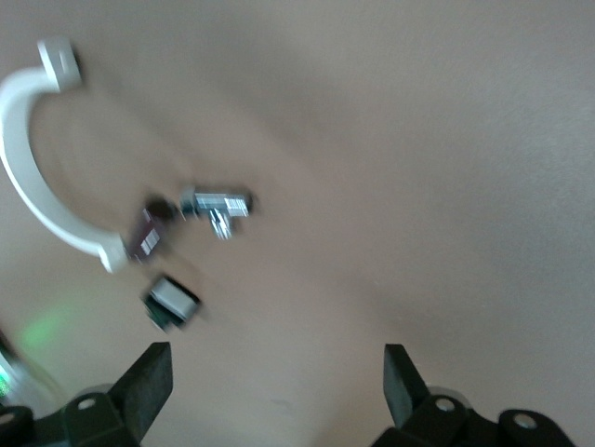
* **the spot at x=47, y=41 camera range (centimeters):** 28.0
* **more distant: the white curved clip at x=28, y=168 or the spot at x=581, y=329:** white curved clip at x=28, y=168
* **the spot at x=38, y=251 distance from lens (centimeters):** 40.5
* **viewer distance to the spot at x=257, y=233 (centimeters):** 31.7
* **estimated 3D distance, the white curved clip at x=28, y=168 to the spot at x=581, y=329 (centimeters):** 50.4
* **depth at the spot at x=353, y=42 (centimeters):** 22.8
